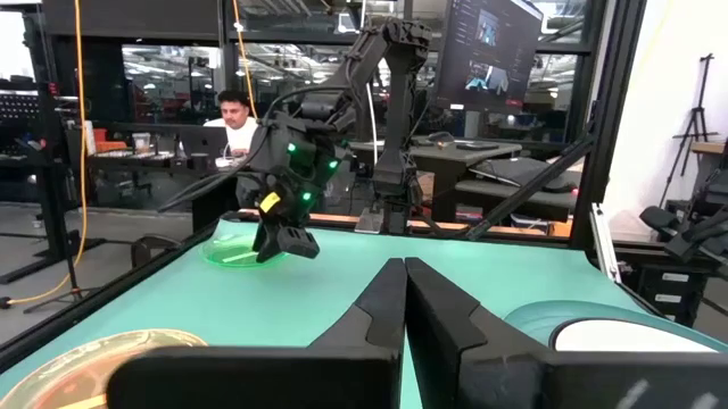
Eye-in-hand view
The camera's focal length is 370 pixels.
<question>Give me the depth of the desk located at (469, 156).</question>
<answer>121.7 cm.</answer>
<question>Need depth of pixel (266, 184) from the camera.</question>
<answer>49.1 cm.</answer>
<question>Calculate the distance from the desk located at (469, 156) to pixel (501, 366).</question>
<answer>122.8 cm.</answer>
